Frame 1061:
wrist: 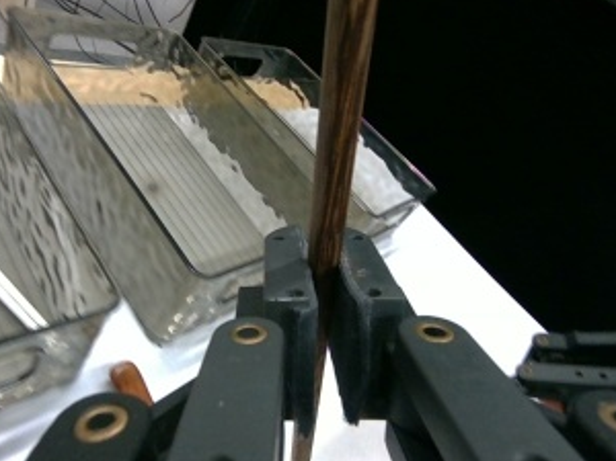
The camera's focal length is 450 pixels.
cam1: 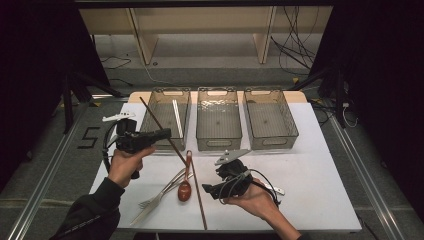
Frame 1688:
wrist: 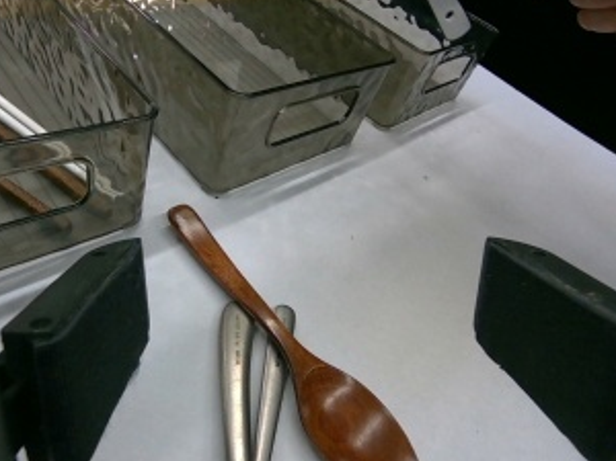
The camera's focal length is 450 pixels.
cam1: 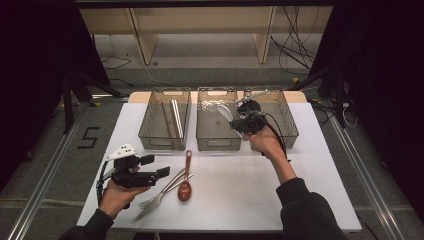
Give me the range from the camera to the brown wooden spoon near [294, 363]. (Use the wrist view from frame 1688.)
8.4 in
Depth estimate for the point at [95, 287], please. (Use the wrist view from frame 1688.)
2.9 in
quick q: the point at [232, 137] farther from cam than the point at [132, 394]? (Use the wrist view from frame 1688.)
yes
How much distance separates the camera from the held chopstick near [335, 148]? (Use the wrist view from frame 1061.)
3.1 in
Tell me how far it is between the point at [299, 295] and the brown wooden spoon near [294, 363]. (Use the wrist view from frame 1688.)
2.0 in
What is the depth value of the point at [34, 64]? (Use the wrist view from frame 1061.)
11.7 in
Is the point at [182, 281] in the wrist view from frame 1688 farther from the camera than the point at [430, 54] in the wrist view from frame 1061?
no
